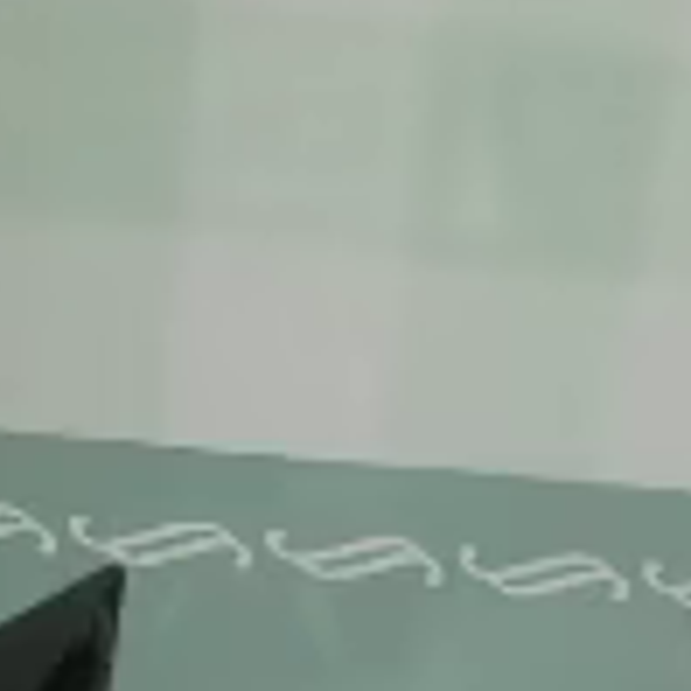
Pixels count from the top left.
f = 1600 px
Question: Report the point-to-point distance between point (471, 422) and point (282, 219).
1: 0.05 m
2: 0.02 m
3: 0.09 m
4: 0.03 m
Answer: 1: 0.05 m

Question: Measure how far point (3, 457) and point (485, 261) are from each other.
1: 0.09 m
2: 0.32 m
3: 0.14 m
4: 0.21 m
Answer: 1: 0.09 m

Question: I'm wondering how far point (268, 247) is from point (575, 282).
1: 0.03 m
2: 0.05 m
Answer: 2: 0.05 m

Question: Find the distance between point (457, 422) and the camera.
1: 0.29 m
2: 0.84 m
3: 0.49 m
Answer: 1: 0.29 m

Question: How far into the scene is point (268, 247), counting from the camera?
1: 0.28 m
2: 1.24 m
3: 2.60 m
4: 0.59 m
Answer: 1: 0.28 m

